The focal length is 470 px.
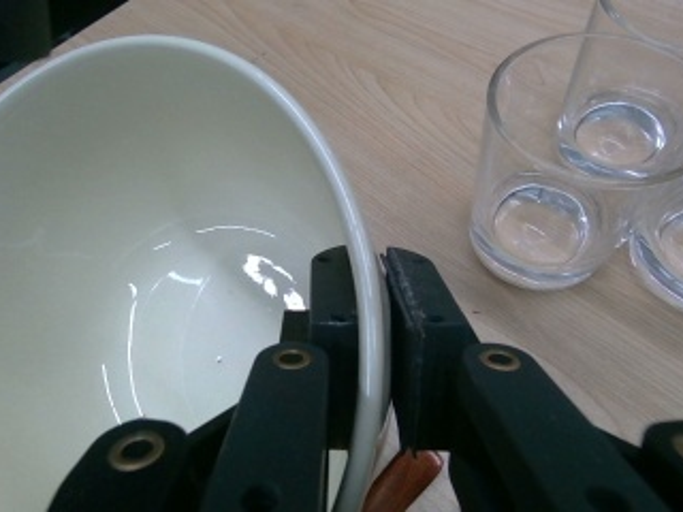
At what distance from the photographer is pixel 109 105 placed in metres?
0.146

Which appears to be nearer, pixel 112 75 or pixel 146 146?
pixel 112 75

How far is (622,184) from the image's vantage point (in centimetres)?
14.3

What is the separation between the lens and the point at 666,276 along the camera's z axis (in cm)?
20.3

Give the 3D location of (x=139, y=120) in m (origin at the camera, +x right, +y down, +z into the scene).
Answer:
(-0.067, -0.045, 0.150)

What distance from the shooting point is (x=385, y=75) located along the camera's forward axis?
0.300 m

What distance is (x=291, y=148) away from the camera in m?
0.123

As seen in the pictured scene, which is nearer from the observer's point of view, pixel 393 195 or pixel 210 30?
pixel 393 195

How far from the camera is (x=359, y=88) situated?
0.297 meters

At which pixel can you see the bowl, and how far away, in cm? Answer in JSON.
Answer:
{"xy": [92, 265], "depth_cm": 17.2}

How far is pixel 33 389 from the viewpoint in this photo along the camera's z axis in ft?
0.531

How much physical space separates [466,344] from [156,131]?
12.6 cm

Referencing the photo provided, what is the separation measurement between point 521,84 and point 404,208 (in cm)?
8.5

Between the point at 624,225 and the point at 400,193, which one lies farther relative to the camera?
the point at 400,193

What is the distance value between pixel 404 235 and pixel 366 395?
16.9 centimetres

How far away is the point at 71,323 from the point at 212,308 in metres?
0.052

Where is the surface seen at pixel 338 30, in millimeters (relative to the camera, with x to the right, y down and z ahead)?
(-3, -160, 328)

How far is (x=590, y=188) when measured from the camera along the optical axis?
14.7 centimetres
